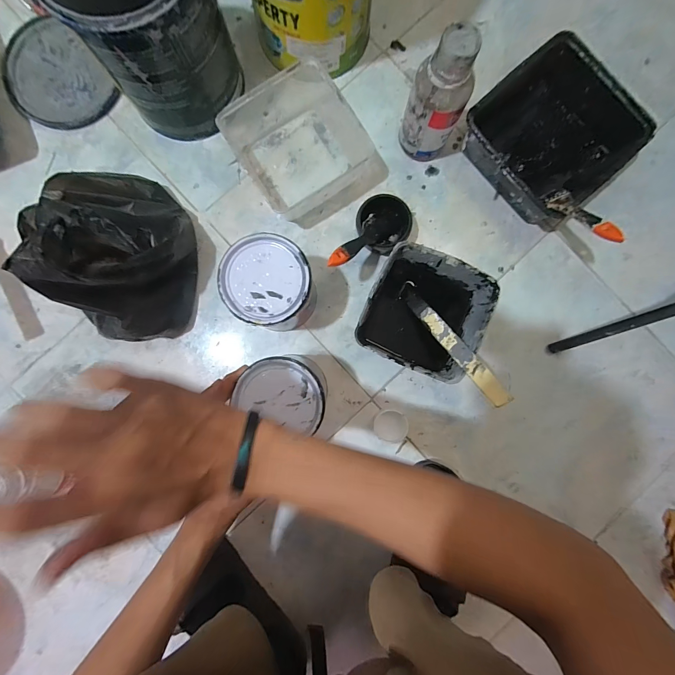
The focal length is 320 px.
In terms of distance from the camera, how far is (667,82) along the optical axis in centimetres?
52.4

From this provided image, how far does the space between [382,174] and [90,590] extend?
30.84 inches

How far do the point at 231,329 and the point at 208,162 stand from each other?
266 mm

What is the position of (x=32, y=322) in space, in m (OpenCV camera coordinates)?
(-0.465, -0.022, 0.493)

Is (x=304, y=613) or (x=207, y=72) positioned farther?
(x=304, y=613)

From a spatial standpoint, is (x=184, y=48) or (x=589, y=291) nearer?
(x=184, y=48)

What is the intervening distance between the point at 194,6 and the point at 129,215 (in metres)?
0.245

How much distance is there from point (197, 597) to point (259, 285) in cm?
42.9

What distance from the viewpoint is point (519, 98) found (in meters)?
0.504

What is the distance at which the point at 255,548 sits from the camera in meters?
0.487

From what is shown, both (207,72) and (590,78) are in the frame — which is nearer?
(207,72)

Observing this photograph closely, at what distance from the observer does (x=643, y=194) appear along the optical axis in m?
0.514

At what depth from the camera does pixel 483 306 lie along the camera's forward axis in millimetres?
446

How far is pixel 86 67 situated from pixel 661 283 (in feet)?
3.188

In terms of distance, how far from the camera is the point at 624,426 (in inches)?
20.00

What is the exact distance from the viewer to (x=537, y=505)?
1.596 feet

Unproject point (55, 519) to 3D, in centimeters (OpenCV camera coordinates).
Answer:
(-14.9, 9.6, 17.1)

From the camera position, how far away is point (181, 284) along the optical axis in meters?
0.471

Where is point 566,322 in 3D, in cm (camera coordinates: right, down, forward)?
(35.9, -2.3, 50.7)

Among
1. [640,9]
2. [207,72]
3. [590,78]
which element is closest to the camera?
[207,72]

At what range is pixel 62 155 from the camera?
19.62 inches

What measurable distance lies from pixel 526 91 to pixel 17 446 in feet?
2.368

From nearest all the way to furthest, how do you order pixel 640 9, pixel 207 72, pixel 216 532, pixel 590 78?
pixel 216 532 < pixel 207 72 < pixel 590 78 < pixel 640 9
